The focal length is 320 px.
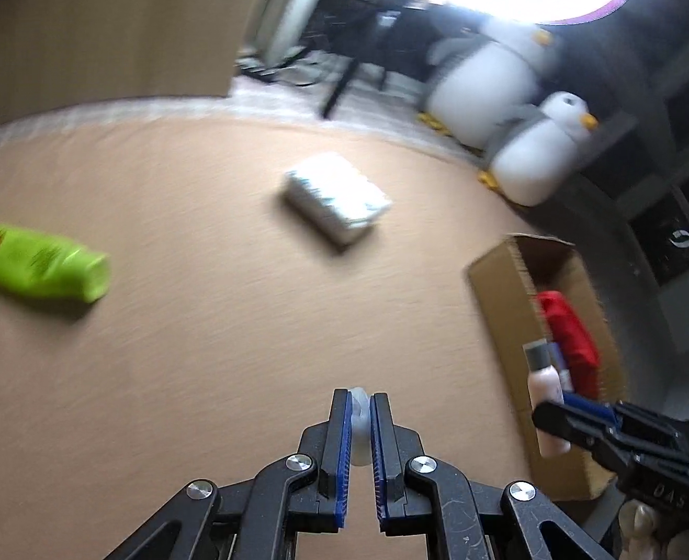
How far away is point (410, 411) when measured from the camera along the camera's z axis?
0.688 ft

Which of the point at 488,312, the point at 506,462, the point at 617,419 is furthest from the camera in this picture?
the point at 488,312

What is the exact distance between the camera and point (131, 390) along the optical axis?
145mm

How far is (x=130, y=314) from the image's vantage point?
0.542ft

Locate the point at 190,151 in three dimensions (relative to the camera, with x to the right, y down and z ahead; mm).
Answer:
(-135, -115, 244)

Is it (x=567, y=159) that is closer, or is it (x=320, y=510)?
(x=320, y=510)

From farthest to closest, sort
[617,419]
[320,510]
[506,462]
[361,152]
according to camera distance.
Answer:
[361,152], [506,462], [617,419], [320,510]

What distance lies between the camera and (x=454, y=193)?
377 millimetres

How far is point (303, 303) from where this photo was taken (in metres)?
0.218

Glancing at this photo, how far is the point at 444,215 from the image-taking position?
0.341m

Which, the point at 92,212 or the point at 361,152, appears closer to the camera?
the point at 92,212

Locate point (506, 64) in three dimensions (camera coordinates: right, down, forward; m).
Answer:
(0.228, -0.325, 0.350)

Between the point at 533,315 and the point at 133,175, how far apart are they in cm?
34.6

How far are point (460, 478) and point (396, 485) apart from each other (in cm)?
1.7

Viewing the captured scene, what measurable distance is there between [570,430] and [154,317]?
9.36 inches

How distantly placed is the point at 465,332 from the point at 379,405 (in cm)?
18.8

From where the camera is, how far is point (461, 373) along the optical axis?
0.803 feet

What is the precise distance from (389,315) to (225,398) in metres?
0.134

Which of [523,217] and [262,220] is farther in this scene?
[523,217]

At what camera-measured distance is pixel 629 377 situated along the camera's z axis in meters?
0.421

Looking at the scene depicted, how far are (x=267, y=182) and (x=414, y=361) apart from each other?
0.188 meters

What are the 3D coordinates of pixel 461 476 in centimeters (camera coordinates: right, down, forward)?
(3.0, 5.0, 6.7)

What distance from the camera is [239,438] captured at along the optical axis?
159 millimetres
